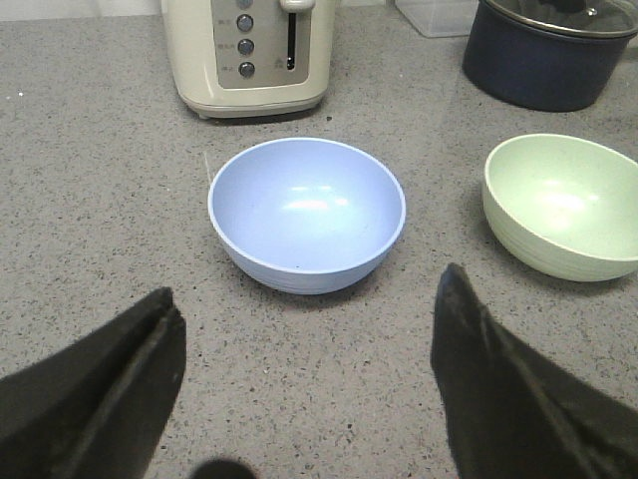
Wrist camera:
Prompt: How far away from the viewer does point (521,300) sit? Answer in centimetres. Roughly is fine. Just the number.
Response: 35

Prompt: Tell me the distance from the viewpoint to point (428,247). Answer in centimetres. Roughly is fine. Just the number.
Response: 38

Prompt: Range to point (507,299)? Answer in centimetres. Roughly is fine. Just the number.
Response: 35

